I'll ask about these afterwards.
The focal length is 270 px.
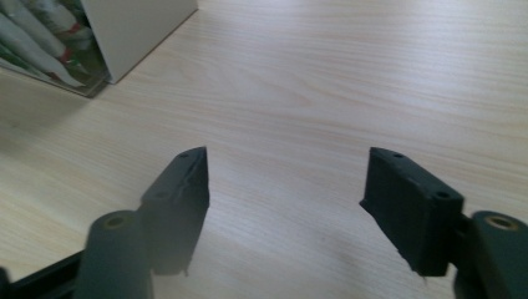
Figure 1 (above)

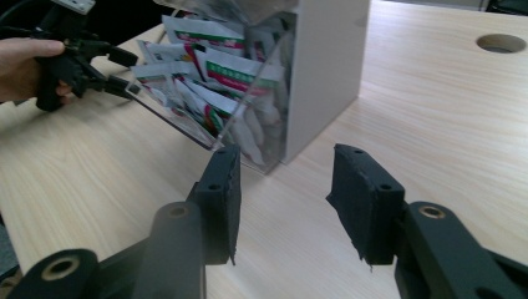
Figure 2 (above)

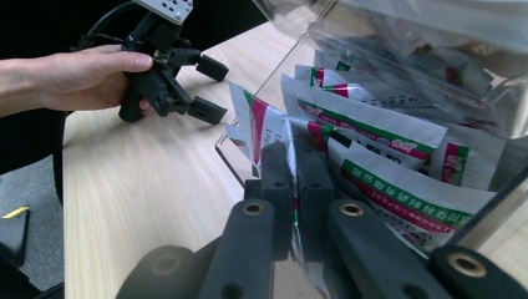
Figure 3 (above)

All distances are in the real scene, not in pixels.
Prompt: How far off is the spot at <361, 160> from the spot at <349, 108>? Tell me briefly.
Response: About 2.0 centimetres.

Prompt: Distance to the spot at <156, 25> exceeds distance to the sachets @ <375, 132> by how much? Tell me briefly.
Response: That's about 18.6 centimetres.

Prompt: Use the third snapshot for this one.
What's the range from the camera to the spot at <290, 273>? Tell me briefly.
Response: Roughly 18.8 centimetres.

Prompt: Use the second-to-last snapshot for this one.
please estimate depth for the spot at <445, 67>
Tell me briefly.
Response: Roughly 31.4 centimetres.

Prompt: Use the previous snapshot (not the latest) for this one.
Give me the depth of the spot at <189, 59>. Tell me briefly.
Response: I'd say 21.0 centimetres.

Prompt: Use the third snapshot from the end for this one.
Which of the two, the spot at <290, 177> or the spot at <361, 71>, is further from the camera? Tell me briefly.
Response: Farther: the spot at <361, 71>

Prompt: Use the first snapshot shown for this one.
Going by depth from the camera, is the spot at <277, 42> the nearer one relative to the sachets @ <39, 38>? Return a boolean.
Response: false

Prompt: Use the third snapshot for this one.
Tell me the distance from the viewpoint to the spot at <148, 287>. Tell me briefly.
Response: I'd say 5.1 centimetres.

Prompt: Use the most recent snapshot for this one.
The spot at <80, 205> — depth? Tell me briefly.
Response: Roughly 27.8 centimetres from the viewpoint.

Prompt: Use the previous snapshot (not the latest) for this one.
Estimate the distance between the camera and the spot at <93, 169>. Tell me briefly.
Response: The camera is 29.3 centimetres from the spot at <93, 169>.

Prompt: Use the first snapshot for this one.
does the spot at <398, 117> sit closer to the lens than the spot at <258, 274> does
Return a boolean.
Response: false

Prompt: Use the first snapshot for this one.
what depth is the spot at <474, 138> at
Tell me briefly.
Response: Somewhere near 16.0 centimetres.

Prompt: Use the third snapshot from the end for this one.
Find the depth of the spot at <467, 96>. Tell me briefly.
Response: About 17.8 centimetres from the camera.

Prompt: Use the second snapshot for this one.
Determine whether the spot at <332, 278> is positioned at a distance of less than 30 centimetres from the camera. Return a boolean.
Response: true

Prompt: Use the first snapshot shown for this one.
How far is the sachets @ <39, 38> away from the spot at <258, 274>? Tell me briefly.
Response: Roughly 19.7 centimetres.

